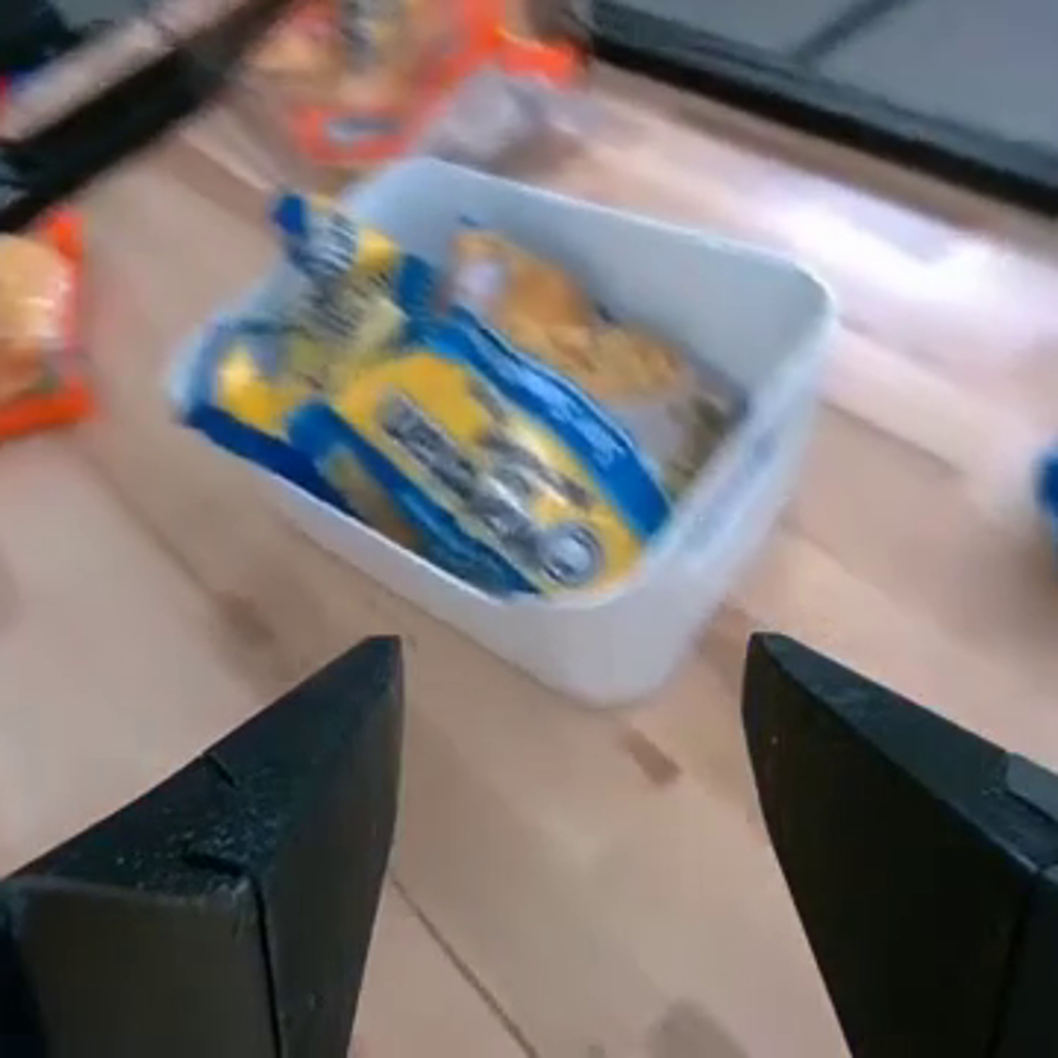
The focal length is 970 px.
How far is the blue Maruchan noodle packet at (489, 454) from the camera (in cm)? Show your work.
Real span: about 7.4 cm
Edge pixels: (423, 555), (547, 369)
Apparent span = sqrt((547 - 423)^2 + (555 - 369)^2) = 224 px
Depth = focal length * real span / apparent span = 970 * 7.4 / 224 = 32.0 cm
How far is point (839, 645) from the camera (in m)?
0.301
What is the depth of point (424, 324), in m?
0.331
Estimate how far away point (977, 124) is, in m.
0.408
